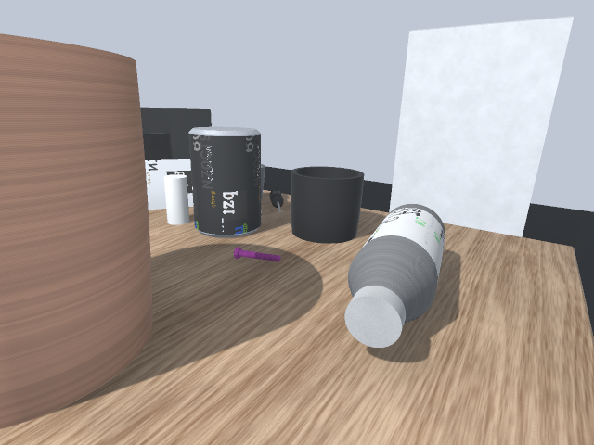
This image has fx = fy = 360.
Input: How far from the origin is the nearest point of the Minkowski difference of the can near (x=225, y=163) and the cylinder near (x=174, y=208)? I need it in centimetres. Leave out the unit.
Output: 1.5
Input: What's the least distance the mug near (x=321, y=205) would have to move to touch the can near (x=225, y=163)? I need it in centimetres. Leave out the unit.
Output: 3.3
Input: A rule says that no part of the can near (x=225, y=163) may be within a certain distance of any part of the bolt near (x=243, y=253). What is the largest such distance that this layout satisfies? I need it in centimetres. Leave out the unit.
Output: 4.4
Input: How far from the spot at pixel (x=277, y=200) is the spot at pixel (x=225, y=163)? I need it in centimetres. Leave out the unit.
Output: 14.7
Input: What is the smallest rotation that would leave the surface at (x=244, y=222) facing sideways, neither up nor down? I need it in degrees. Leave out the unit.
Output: 0
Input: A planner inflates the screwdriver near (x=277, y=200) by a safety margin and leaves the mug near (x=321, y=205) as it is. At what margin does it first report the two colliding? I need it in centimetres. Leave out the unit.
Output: 3.3
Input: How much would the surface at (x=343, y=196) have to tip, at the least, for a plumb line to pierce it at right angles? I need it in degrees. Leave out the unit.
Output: 89
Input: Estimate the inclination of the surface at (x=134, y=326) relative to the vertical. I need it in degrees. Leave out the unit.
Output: 4
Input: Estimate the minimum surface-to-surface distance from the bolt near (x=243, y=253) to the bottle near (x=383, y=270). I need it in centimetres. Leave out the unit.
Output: 7.8
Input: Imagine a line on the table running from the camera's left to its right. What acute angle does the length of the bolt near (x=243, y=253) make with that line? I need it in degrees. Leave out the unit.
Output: 16
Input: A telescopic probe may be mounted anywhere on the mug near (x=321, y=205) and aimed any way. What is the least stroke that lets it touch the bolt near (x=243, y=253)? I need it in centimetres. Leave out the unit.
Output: 6.1
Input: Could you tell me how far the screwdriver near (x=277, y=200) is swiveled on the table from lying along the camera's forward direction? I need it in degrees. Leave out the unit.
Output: 8
